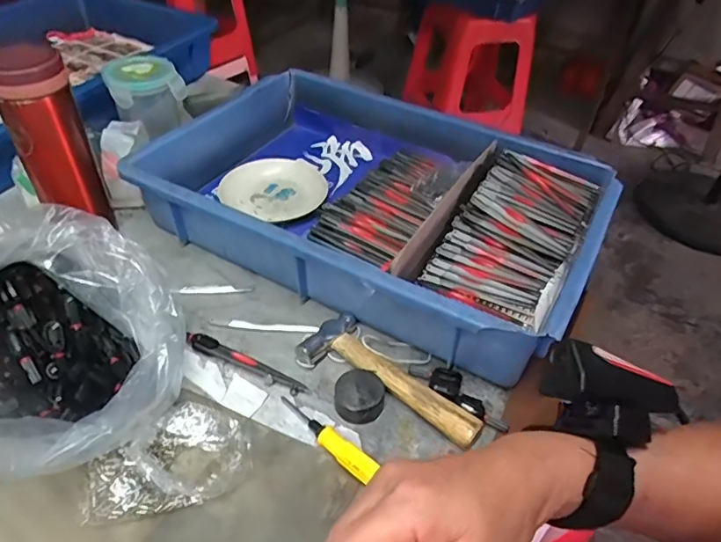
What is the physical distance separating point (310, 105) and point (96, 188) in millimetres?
302

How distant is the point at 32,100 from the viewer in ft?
1.454

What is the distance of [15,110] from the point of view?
0.441m

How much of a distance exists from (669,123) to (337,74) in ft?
4.682

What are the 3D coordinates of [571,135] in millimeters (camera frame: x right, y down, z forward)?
(933, -598, 2358)

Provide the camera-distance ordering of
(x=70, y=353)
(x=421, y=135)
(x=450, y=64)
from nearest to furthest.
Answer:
(x=70, y=353) → (x=421, y=135) → (x=450, y=64)

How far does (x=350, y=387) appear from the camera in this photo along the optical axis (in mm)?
413

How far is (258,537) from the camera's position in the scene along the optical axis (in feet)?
1.120

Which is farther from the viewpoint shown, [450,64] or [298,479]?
[450,64]

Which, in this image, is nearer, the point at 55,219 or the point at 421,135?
the point at 55,219

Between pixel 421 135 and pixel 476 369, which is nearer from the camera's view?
pixel 476 369

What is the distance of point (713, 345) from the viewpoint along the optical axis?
1.353 m

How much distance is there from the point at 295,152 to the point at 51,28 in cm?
53.4

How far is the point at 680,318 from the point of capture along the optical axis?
140.6 centimetres

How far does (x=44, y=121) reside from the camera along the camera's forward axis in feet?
1.505

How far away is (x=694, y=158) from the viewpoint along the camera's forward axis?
6.883 ft

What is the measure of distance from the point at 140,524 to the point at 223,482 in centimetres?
5.6

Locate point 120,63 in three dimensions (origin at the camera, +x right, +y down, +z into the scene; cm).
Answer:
(-27.7, -24.0, 61.6)

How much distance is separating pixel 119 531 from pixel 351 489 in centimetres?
15.2

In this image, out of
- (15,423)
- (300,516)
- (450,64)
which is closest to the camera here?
(15,423)

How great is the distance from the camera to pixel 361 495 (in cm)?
25.0

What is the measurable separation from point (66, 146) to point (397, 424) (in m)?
0.382

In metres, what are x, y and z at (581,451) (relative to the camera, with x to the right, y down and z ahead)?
(0.112, 0.091, 0.269)
